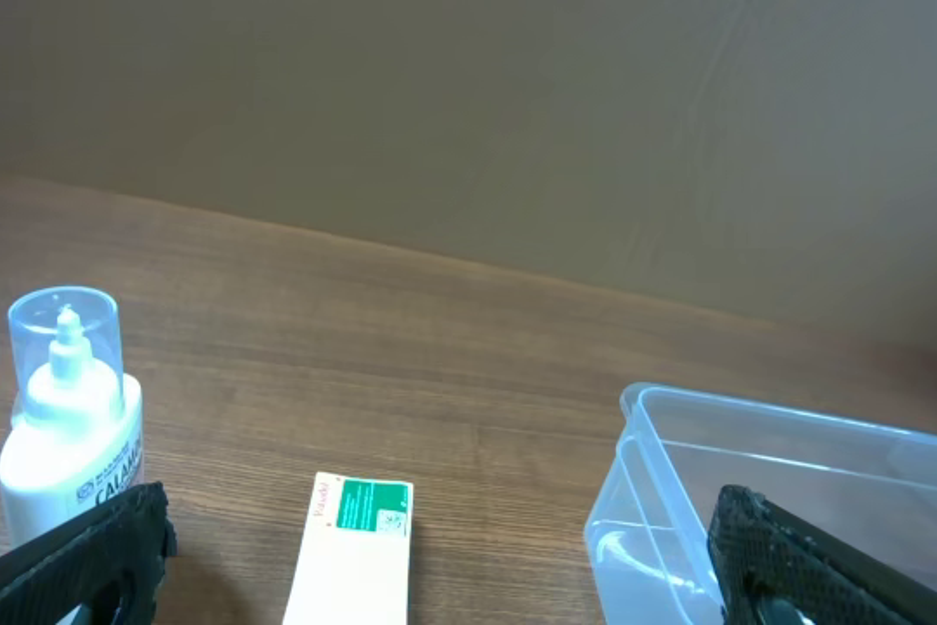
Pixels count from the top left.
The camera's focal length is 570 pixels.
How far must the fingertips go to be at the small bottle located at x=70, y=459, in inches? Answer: 6.1 inches
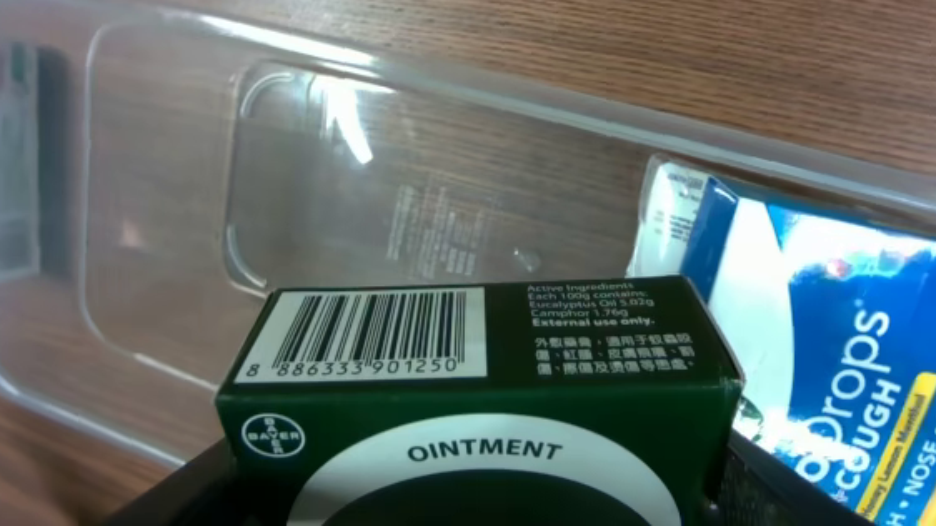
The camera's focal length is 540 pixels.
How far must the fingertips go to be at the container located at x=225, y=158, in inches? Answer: 8.3 inches
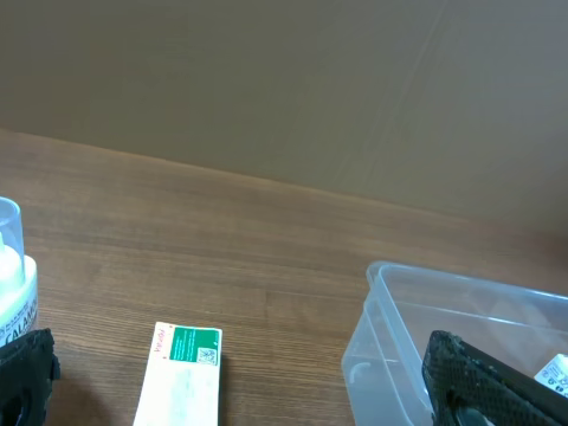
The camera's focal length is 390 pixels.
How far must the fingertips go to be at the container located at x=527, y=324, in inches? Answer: 13.0 inches
